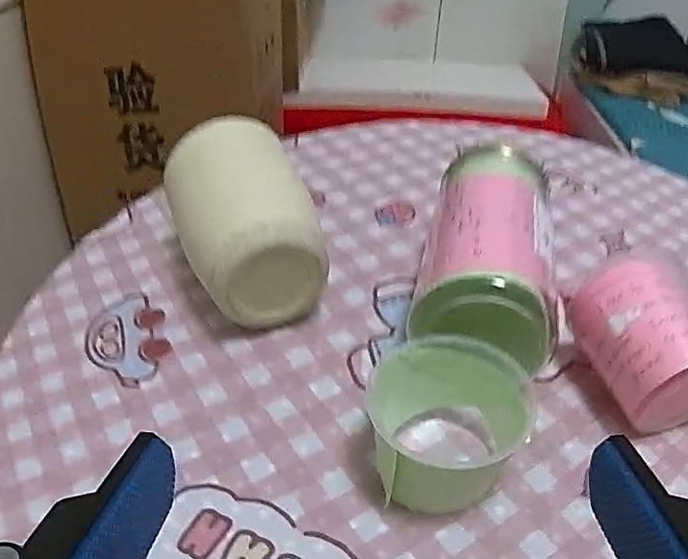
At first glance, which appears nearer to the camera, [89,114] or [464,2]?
[89,114]

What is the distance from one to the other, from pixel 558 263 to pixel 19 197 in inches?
40.26

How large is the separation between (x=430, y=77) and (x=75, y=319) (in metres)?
1.38

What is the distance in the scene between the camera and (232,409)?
26.8 cm

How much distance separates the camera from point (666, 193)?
434 millimetres

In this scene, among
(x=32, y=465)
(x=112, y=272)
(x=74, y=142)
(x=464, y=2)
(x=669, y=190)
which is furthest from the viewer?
(x=464, y=2)

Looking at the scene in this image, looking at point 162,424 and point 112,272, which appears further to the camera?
point 112,272

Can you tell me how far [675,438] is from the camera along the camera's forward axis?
0.25 meters

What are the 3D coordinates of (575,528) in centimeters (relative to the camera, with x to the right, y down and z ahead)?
(9.4, 10.3, 21.5)

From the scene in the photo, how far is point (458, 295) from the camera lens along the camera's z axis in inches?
9.68

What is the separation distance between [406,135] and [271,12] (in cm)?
76.2

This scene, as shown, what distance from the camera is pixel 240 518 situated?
0.22 meters

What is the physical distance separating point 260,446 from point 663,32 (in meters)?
1.58

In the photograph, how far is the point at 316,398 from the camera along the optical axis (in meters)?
0.27

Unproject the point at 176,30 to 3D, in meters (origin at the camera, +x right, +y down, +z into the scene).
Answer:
(-0.293, -0.427, 0.930)

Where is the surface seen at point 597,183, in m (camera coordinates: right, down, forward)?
(0.203, -0.078, 0.442)

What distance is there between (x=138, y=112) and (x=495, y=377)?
0.98 m

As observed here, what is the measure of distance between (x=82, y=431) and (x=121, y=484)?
18.5 centimetres

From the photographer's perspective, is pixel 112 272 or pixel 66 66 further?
pixel 66 66

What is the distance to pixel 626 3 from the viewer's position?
4.791 ft

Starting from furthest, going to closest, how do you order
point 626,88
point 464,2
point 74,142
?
1. point 464,2
2. point 626,88
3. point 74,142

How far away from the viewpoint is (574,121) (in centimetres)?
149.1

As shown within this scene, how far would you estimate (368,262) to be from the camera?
35.7 centimetres
